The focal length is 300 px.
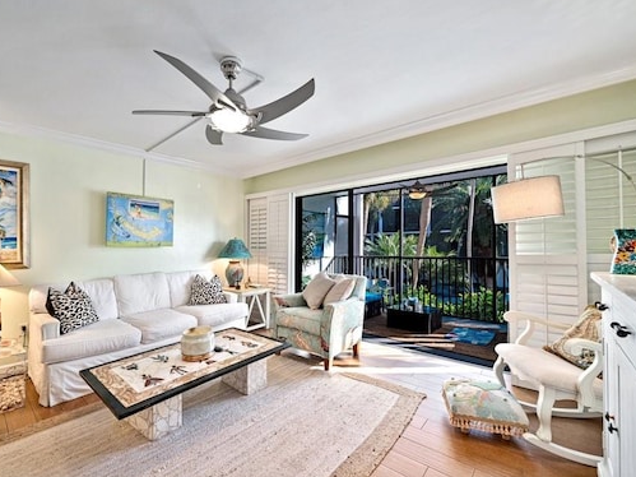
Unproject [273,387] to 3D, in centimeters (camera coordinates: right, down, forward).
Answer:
(-41, 132, 257)

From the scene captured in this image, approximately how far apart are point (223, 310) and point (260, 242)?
5.00 ft

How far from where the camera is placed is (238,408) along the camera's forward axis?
220cm

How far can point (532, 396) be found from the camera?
8.64 feet

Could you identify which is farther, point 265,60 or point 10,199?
point 10,199

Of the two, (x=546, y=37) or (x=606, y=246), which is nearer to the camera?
(x=546, y=37)

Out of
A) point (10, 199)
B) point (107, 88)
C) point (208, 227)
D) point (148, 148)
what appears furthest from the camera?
point (208, 227)

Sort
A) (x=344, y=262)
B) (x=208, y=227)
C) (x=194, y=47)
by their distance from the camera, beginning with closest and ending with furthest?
(x=194, y=47) < (x=208, y=227) < (x=344, y=262)

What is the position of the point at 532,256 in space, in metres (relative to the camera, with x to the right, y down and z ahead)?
(1.80, 0.17, 2.77)

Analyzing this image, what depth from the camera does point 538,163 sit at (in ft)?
9.10

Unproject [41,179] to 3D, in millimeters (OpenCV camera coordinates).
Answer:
(-2932, -626, 2883)

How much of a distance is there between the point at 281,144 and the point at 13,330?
3494 mm

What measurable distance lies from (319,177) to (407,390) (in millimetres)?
2775

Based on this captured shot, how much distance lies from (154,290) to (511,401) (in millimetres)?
3653

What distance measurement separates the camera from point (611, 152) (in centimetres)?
253

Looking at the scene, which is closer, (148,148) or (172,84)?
(172,84)

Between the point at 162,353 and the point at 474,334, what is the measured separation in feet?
12.6

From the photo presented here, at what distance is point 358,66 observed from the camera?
221cm

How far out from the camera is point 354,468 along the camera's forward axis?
1677 mm

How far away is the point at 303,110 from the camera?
285 centimetres

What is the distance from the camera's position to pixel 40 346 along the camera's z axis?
215cm

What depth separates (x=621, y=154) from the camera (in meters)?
2.51

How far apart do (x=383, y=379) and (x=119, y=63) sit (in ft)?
10.9
